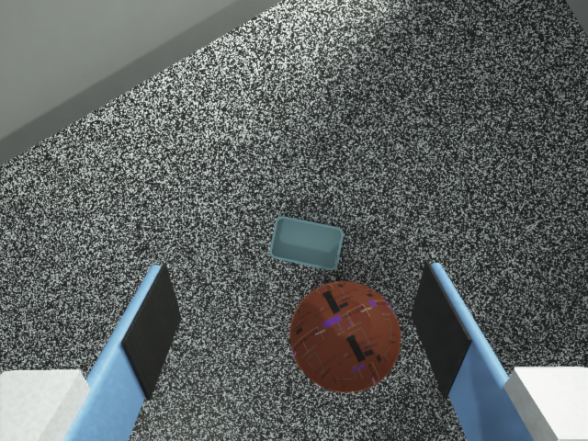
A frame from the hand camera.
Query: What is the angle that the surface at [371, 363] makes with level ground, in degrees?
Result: 47°
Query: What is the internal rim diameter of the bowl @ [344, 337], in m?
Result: 0.132 m
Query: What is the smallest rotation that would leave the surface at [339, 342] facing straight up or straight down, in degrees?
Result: 0°
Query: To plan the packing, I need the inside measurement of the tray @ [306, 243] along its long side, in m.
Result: 0.086 m
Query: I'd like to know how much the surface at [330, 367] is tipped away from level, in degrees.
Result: 41°
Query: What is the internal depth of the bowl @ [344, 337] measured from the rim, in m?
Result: 0.040 m
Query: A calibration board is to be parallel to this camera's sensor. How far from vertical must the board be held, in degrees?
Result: 86°
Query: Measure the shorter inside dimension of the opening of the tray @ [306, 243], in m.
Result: 0.052 m
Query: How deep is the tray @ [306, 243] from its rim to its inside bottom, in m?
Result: 0.013 m
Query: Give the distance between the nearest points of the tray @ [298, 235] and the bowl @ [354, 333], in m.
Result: 0.017 m
